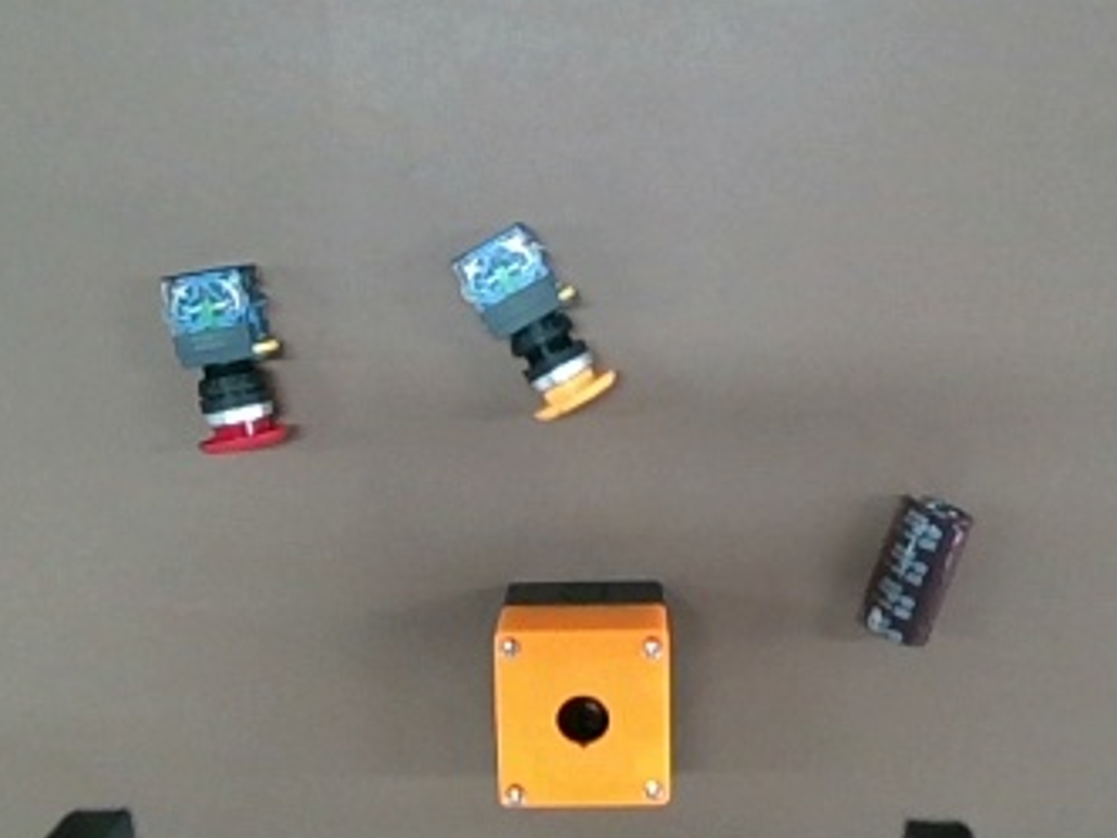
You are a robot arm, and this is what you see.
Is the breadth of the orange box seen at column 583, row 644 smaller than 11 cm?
Yes.

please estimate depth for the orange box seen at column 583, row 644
Approximately 540 mm.

